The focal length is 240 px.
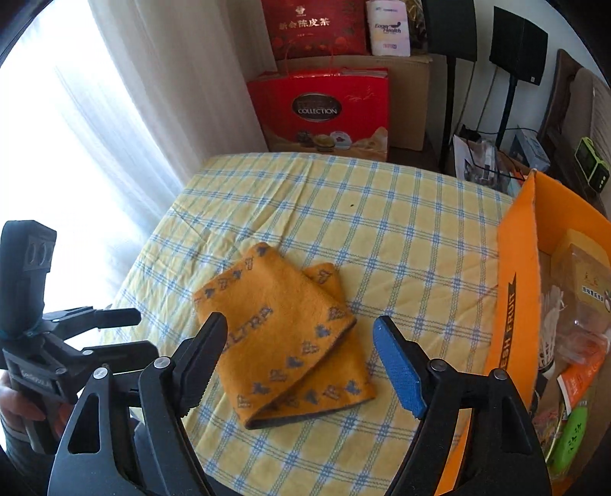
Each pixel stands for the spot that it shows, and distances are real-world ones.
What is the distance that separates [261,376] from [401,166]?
286 millimetres

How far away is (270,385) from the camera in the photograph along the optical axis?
152 mm

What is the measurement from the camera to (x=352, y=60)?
15.12 inches

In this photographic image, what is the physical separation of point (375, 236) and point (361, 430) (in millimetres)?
179

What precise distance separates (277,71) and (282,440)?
681 millimetres

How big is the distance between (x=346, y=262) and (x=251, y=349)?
0.383 feet

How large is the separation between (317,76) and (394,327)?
490 millimetres

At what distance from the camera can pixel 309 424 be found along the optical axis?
0.15 metres

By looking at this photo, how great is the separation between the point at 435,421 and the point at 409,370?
0.03 m

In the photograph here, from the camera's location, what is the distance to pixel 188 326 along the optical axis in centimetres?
21.2

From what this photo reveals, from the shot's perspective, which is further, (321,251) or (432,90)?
(432,90)

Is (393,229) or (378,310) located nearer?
(378,310)

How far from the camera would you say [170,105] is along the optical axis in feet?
0.89

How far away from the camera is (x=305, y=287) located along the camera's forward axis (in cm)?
19.1

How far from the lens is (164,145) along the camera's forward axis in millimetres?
301

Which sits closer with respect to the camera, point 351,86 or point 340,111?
point 351,86

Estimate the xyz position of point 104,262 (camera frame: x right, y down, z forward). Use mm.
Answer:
(-428, 19, 383)

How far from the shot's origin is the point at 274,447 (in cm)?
14.0

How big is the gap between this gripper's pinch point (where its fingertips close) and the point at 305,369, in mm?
59

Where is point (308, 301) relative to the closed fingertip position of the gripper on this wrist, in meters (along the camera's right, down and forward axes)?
(0.006, 0.002, 0.054)

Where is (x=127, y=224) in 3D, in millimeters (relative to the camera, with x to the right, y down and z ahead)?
(-359, -61, 394)

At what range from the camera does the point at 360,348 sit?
6.90 inches

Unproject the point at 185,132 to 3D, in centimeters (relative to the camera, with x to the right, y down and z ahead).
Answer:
(-19.2, -20.6, 32.5)

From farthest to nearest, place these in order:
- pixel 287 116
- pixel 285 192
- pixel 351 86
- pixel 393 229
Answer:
pixel 287 116 > pixel 351 86 > pixel 285 192 > pixel 393 229

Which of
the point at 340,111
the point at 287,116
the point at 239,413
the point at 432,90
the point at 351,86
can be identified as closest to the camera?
the point at 239,413

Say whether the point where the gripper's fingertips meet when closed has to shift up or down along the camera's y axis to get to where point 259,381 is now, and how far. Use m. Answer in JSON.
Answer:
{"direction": "down", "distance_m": 0.058}

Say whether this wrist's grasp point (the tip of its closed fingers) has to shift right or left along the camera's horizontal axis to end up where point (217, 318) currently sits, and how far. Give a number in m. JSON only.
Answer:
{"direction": "left", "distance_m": 0.038}
